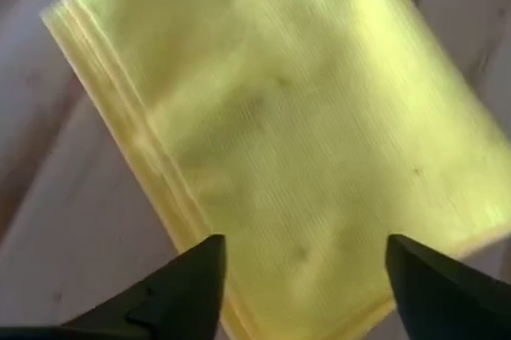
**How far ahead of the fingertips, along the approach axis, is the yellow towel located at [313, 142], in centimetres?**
Roughly 7.6cm.

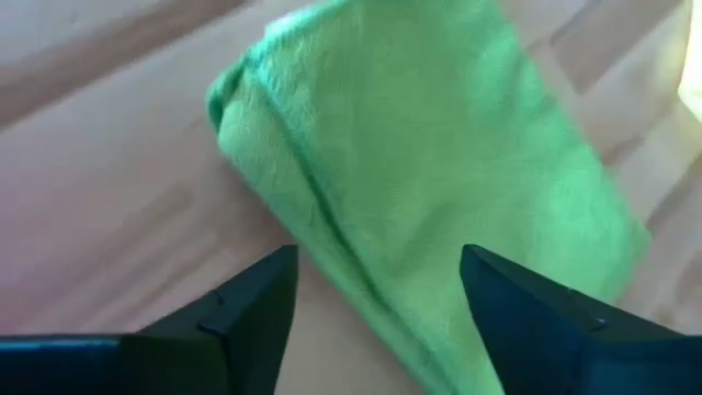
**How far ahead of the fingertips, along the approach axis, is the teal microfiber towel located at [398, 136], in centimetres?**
Roughly 7.1cm.

